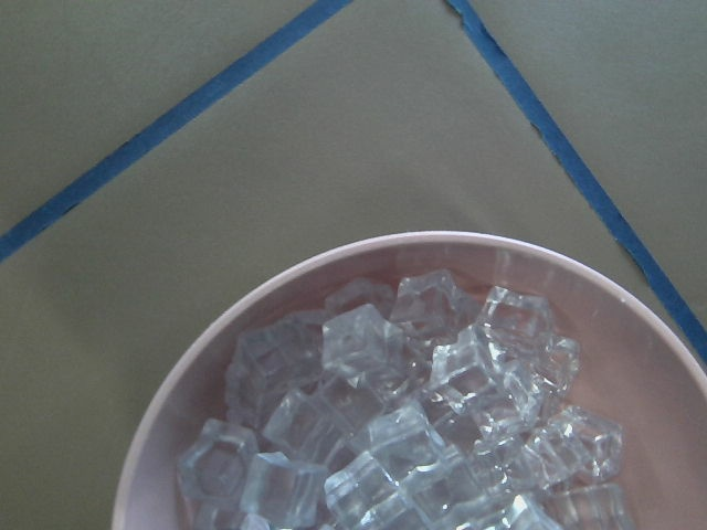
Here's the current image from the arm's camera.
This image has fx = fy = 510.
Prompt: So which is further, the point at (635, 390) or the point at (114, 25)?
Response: the point at (114, 25)

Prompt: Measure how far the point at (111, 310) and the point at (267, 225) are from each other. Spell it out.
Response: three inches

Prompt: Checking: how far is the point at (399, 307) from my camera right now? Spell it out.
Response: eight inches

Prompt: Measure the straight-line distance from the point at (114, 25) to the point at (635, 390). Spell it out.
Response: eleven inches

